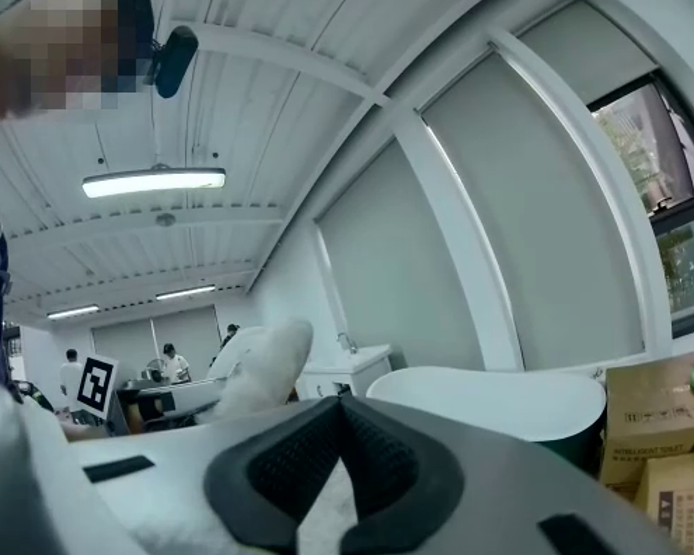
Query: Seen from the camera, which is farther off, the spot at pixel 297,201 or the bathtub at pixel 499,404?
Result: spot at pixel 297,201
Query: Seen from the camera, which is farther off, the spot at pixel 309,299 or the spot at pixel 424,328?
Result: spot at pixel 309,299
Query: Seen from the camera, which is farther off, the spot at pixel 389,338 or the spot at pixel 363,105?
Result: spot at pixel 389,338
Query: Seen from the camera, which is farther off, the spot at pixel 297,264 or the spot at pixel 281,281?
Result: spot at pixel 281,281
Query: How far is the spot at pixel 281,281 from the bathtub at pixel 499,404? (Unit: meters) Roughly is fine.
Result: 3.3
